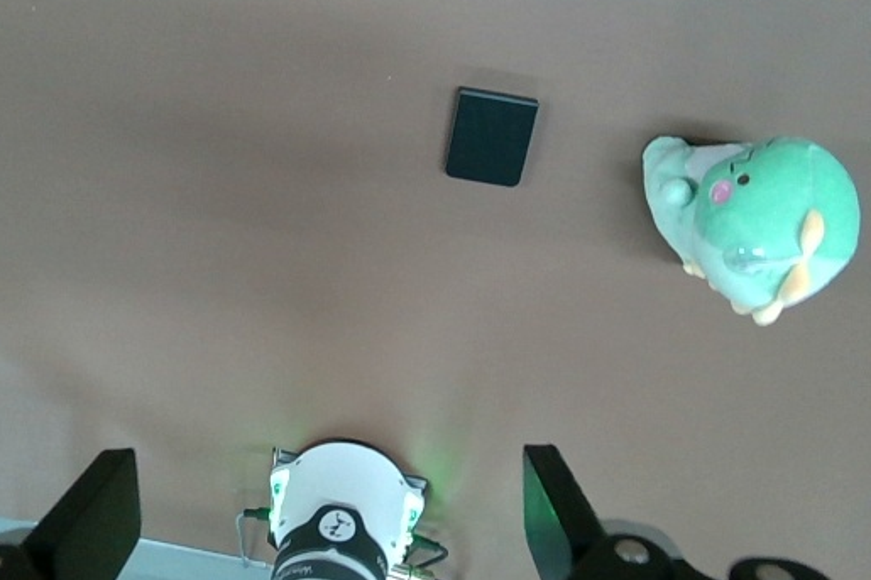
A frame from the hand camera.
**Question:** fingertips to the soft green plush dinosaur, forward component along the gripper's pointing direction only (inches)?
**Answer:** 11.1 inches.

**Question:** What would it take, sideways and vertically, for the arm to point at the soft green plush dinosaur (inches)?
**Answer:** Go 10.8 inches right and 1.1 inches up.

